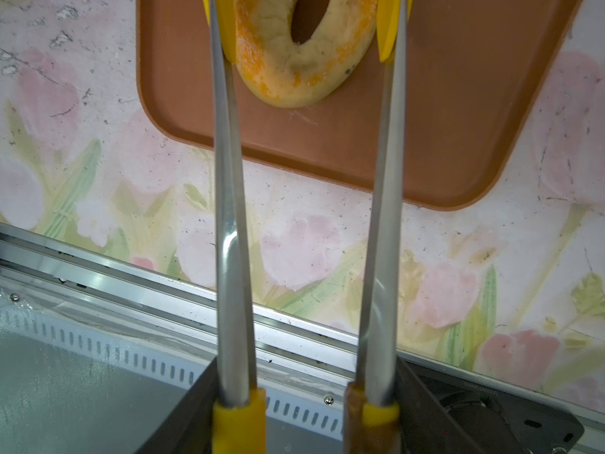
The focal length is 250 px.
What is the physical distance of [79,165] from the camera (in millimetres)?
228

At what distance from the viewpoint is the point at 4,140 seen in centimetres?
22.9

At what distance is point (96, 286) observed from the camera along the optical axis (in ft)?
0.88

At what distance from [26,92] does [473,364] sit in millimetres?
463

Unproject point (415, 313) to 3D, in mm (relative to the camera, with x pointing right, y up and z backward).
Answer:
(103, -74, -234)

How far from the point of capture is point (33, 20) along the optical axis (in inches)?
7.65

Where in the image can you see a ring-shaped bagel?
[280, 75]

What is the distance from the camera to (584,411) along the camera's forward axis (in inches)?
9.59

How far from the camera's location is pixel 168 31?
0.18 meters

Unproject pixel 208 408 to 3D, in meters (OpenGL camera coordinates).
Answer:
(-0.028, -0.050, -0.077)

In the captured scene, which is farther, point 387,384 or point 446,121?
point 446,121

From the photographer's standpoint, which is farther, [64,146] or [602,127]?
[64,146]

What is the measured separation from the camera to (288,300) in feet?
0.81

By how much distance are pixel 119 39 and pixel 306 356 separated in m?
0.30

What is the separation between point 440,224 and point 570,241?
0.323ft

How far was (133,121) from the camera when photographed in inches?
8.25
